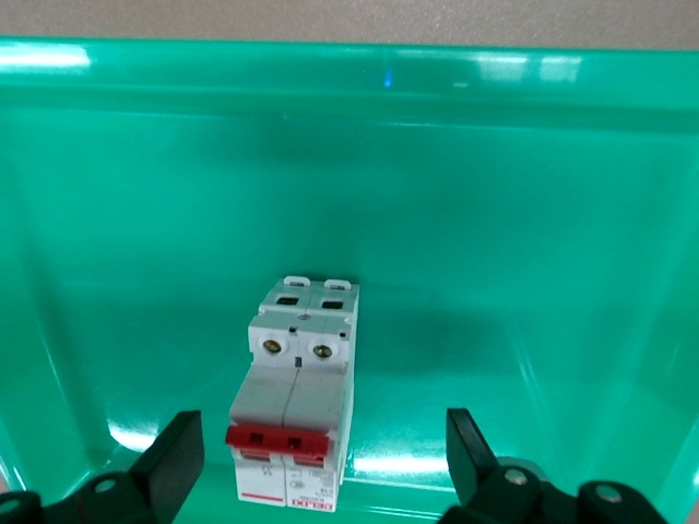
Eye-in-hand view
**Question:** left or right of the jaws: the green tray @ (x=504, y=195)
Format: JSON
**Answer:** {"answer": "right"}

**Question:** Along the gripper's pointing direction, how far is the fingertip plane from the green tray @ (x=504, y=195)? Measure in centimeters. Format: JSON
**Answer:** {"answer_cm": 0.6}

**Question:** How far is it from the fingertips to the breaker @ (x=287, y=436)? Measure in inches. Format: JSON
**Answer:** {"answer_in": 1.3}

